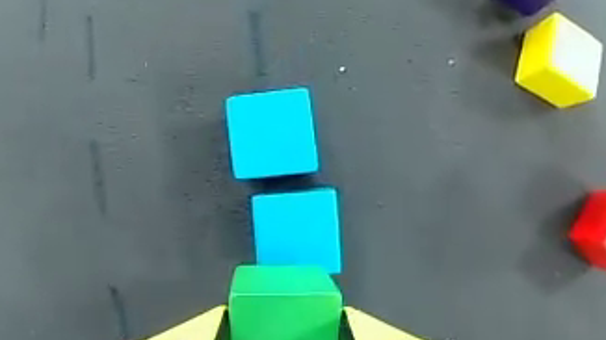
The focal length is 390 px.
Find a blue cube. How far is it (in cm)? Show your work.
Position in the image: (272, 127)
Edges: (267, 91), (276, 176)
Span in pixels = sqrt((276 - 267)^2 + (176 - 91)^2) = 85 px
Physical span: about 3.0 cm
Depth = focal length * physical span / span in pixels = 390 * 3.0 / 85 = 13.8 cm
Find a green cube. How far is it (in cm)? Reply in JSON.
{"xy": [285, 305], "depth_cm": 9.6}
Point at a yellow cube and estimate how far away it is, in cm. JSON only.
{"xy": [556, 71], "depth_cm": 13.1}
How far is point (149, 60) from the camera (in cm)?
16.9
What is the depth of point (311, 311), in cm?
9.6
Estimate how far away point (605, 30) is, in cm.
15.9
